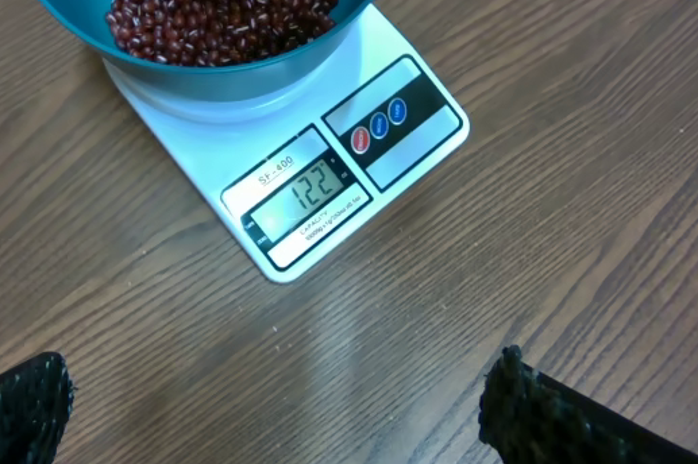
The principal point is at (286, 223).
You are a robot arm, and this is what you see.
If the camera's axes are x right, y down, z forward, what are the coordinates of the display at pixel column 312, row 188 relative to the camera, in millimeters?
(15, -20, 246)

